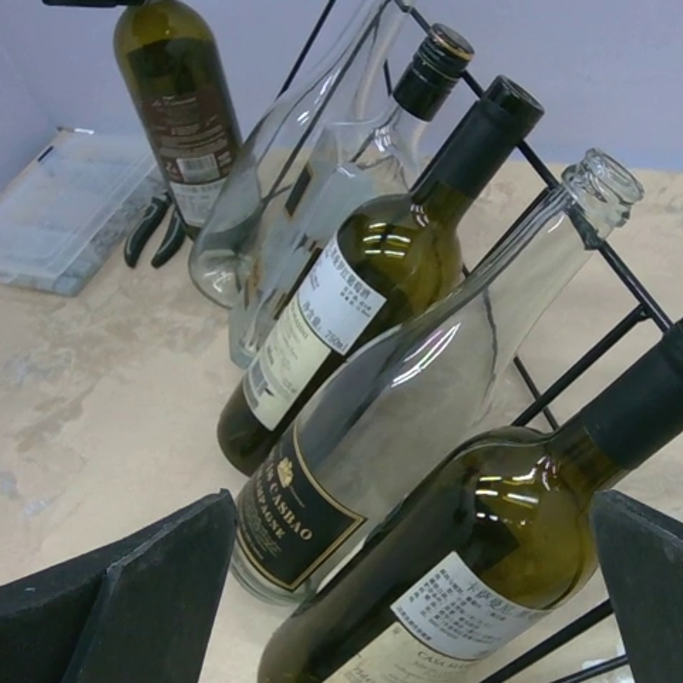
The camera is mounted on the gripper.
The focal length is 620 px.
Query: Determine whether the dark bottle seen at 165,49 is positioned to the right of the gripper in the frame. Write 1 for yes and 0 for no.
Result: 0
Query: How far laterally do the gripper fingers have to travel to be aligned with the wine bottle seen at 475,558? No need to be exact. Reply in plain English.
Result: Should be 22 millimeters to the right.
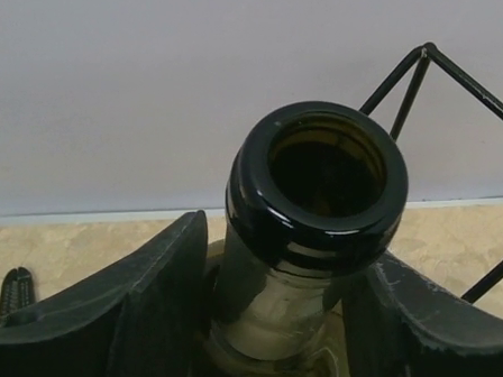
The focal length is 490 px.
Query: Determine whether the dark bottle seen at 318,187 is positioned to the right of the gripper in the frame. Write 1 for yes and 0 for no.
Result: 1
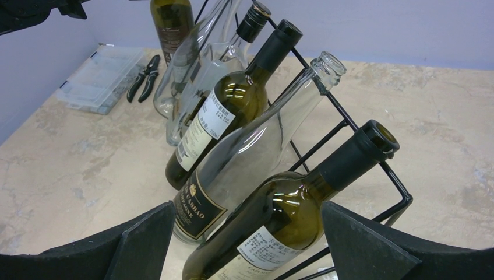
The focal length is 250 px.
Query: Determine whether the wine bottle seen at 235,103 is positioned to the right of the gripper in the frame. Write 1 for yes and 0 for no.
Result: 0
